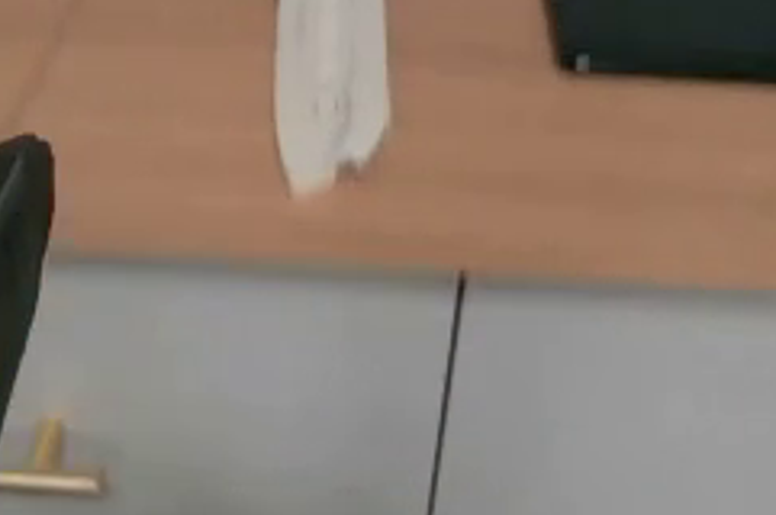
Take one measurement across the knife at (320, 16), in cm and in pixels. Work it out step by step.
Actual size ~ 3.9 cm
Endpoints: (278, 16), (384, 16)
Size in the image = 384 - 278 = 106 px
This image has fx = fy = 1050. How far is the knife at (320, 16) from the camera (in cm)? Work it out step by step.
Distance from the camera = focal length * actual size / size in the image = 1050 * 3.9 / 106 = 38.6 cm
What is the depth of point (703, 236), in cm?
32.7
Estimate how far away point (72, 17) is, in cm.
38.4
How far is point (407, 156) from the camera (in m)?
0.340
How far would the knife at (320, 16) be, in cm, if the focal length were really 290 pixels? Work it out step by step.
Distance from the camera = focal length * actual size / size in the image = 290 * 3.9 / 106 = 10.7 cm
